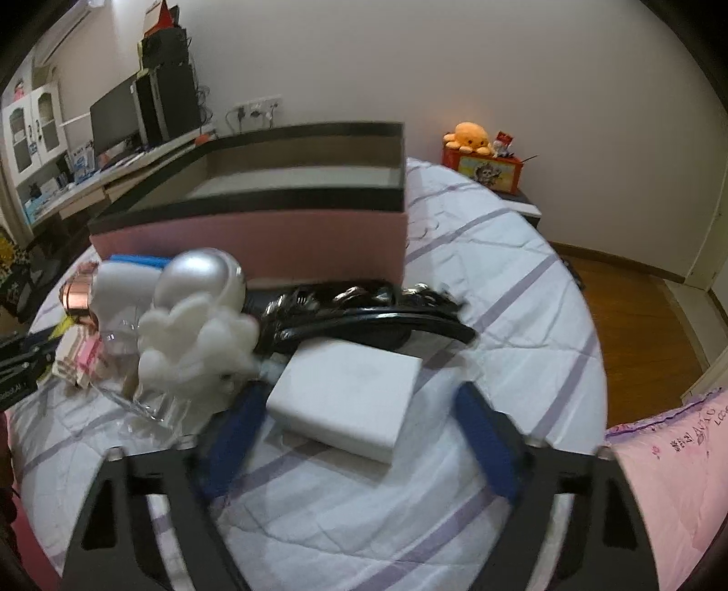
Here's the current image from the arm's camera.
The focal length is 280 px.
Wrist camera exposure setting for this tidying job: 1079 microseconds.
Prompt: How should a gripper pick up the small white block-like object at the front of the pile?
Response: Close the jaws gently on its opposite sides and lift it straight up, clear of the items behind it.

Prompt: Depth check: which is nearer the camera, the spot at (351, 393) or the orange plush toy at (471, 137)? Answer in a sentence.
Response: Between the spot at (351, 393) and the orange plush toy at (471, 137), the one that comes first in depth is the spot at (351, 393).

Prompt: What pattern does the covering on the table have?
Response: It is white with greyish-purple stripes running across it.

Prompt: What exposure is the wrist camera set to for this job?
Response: 1079 microseconds

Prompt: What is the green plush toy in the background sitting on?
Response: The plush toy is orange; it sits on a red box.

